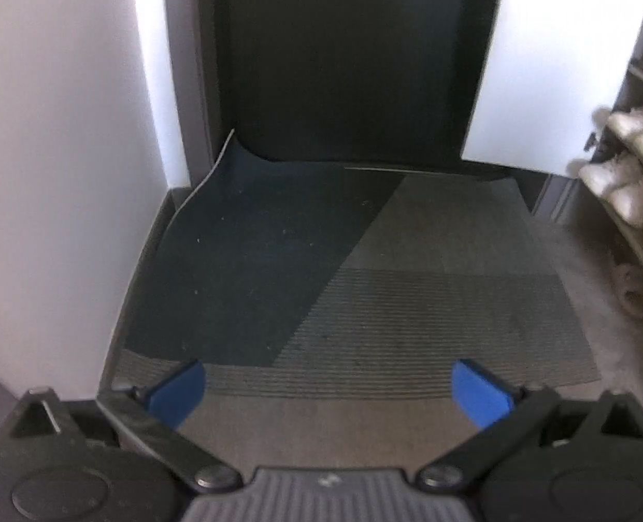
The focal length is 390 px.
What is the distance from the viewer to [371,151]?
105.6 cm

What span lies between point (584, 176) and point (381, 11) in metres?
0.639

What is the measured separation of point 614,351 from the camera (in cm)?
68.4

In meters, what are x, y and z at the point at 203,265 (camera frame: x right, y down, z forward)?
(-0.247, 0.008, 0.788)

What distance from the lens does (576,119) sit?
2.430ft

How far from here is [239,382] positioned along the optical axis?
24.35 inches

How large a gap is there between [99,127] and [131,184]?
163 mm

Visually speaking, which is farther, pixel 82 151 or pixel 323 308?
pixel 323 308

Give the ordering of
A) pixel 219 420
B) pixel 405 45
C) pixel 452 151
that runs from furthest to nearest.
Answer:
pixel 452 151, pixel 405 45, pixel 219 420

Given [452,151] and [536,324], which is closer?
[536,324]

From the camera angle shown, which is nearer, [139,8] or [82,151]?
[82,151]

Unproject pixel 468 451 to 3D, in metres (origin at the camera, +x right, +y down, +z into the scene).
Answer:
(0.028, 0.036, 0.064)

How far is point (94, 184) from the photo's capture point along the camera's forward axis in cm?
53.2

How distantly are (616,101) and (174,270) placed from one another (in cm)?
110.6

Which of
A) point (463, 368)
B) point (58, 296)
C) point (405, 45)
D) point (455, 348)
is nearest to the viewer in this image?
point (463, 368)

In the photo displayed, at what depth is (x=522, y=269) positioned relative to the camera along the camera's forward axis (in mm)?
837

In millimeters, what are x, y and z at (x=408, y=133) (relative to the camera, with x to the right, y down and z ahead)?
(235, -353, 1006)

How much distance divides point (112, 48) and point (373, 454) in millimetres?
802

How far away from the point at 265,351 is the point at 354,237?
0.346 m

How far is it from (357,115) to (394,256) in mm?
411

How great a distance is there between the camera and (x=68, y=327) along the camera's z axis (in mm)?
455

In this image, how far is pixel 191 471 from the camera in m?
0.059

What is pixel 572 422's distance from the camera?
0.243ft
